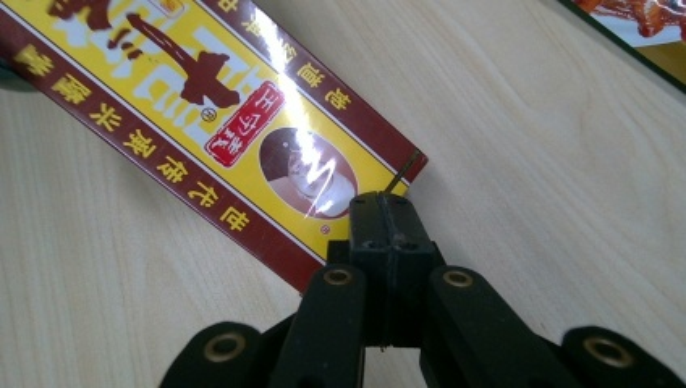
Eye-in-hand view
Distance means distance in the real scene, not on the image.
(1) How far would I have to move to get from the spot at pixel (228, 94) to the spot at pixel (152, 283) in a straight line?
Solution: 8.1 cm
(2) how far away is the spot at pixel (133, 333) from the spot at pixel (57, 122)
Solution: 10.8 cm
(3) delta depth the spot at pixel (133, 333) vs the spot at pixel (309, 133)?
Solution: 2.3 cm
(4) Along the viewing direction, how far away is the spot at pixel (228, 94)?
Solution: 10.1 cm
(5) Camera distance of the spot at pixel (152, 283)?
Solution: 13.4 cm
(6) Which is the more distant of the spot at pixel (411, 172) and the spot at pixel (57, 122)?
Solution: the spot at pixel (57, 122)
